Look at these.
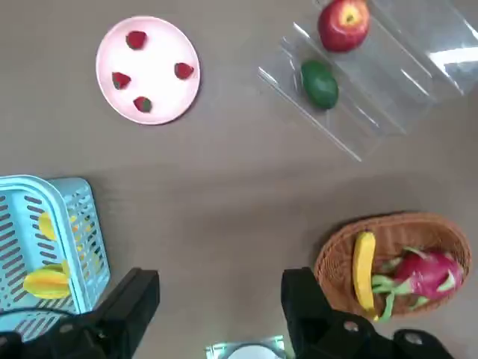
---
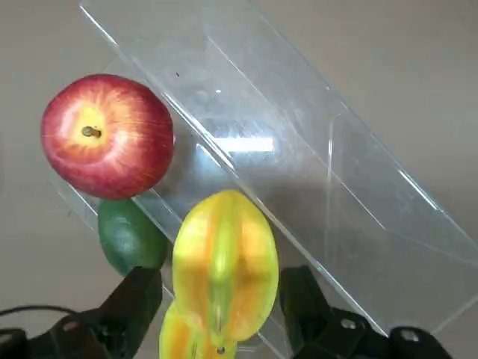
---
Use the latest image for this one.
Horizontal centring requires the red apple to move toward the right.
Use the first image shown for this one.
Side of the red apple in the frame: right.
